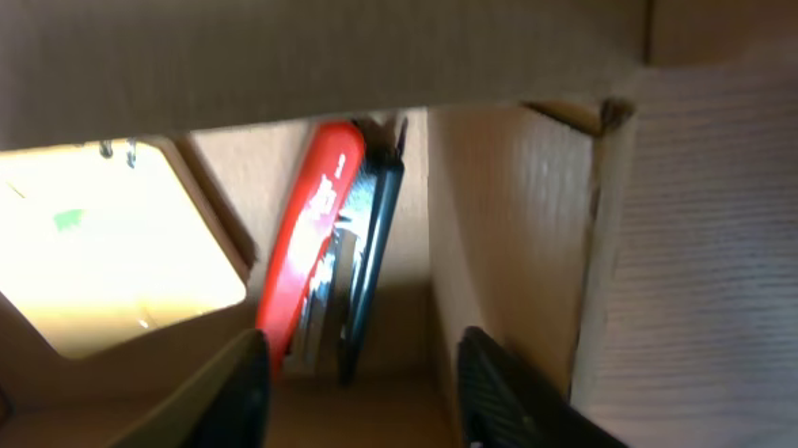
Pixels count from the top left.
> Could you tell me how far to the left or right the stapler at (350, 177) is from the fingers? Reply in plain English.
The left/right gap between the gripper fingers and the stapler at (350, 177) measures 0.3 centimetres left.
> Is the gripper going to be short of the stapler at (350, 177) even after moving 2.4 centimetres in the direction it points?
yes
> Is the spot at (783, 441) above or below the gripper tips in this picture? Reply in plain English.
In the picture, the spot at (783, 441) is below the gripper tips.
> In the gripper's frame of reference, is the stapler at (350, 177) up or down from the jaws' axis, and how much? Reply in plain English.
The up/down move of the end effector in its own frame that lines it up with the stapler at (350, 177) is 2.3 centimetres up.
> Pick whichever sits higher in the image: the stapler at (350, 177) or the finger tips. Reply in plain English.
In the image, the stapler at (350, 177) appears higher than the finger tips.
